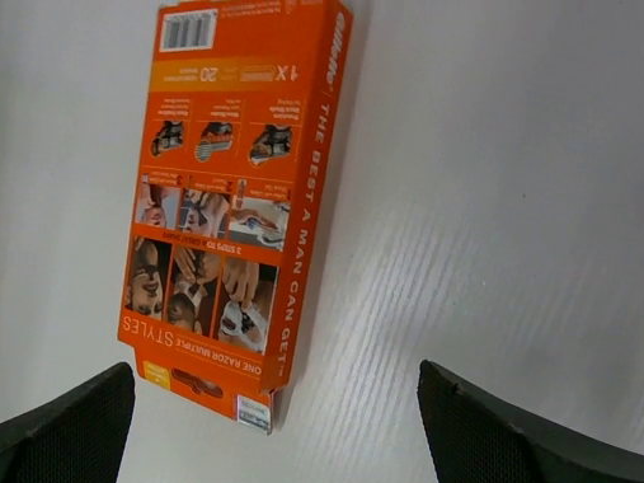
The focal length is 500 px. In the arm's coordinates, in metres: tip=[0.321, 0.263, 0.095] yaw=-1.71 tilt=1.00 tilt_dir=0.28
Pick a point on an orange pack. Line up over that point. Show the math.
Orange pack: pixel (247, 70)
Where the gripper would land: (373, 356)
Offset right in the image ≈ -0.046 m
Offset up in the image ≈ 0.126 m
Image right, in the arm's axes = (cos(yaw), sin(yaw)) = (cos(-1.71), sin(-1.71)) = (-0.139, -0.990)
Image up, in the arm's axes = (-sin(yaw), cos(yaw)) = (0.990, -0.139)
Move = offset right × image right + offset up × image up = -0.046 × (-0.139, -0.990) + 0.126 × (0.990, -0.139) = (0.131, 0.028) m
New position = tip + move = (0.321, 0.263) + (0.131, 0.028) = (0.452, 0.291) m
Distance to move = √(0.131² + 0.028²) = 0.134 m
Lined up before moving (within 0.02 m)? 0.134 ≥ 0.02, so no
